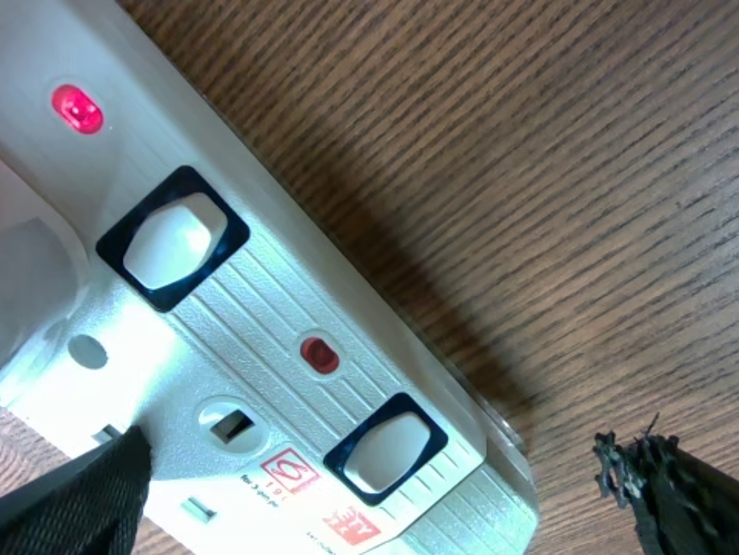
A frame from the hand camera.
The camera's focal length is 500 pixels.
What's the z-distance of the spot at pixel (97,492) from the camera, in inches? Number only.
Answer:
3.2
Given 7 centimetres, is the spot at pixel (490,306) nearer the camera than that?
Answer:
No
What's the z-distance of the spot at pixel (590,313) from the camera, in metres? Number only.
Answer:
0.102
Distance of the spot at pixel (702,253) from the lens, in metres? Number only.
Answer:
0.094
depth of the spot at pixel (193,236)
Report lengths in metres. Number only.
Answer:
0.082
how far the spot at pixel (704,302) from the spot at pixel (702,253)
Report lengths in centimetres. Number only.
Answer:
1.1
